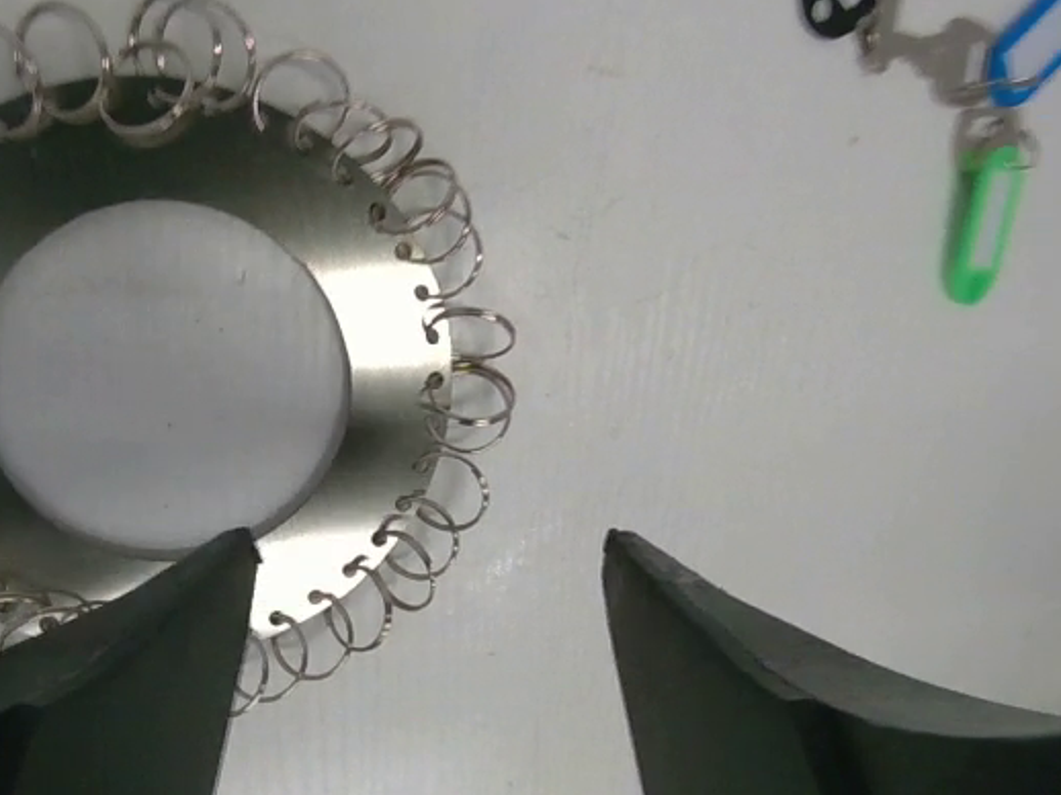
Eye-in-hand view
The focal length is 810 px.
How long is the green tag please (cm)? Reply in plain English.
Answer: The longest visible dimension of the green tag is 4.8 centimeters.
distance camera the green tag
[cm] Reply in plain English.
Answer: In this image, the depth of the green tag is roughly 24.9 centimeters.
